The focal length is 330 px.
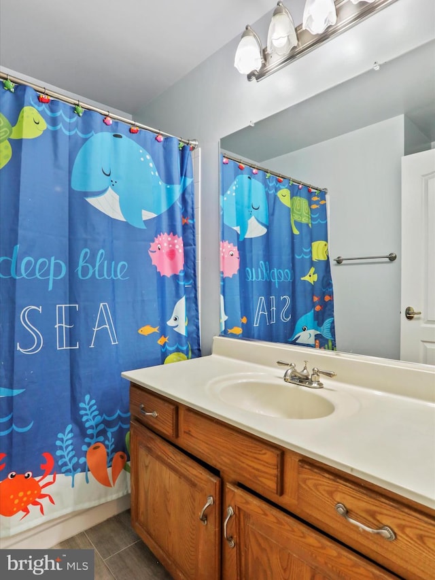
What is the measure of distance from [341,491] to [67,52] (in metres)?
2.21

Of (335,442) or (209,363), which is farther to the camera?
(209,363)

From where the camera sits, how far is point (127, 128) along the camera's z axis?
63.3 inches

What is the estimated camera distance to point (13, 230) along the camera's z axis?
51.2 inches

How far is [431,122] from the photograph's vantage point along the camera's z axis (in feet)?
3.37

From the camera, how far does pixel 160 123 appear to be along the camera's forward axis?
2.10 m

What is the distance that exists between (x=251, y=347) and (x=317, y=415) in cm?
50

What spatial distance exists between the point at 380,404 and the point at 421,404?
0.13m

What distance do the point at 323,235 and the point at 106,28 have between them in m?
1.41

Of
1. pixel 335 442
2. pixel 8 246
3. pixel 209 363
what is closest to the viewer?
pixel 335 442

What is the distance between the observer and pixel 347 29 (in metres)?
1.17

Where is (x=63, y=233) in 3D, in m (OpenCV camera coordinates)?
(-0.67, -0.25, 1.42)

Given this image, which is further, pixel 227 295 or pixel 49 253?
pixel 227 295

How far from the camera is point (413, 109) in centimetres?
107

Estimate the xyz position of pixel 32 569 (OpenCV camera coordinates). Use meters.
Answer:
(-0.76, 1.14, 1.33)

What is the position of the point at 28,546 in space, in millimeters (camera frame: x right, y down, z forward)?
(-821, 1111, 1413)

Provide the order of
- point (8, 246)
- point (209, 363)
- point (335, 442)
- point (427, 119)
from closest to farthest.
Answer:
1. point (335, 442)
2. point (427, 119)
3. point (8, 246)
4. point (209, 363)

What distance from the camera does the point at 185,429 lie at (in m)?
1.12

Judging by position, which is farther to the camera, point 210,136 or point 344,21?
point 210,136

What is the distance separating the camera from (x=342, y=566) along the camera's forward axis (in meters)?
0.70

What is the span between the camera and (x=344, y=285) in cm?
126

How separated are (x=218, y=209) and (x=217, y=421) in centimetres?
112

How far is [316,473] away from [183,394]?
0.51 metres
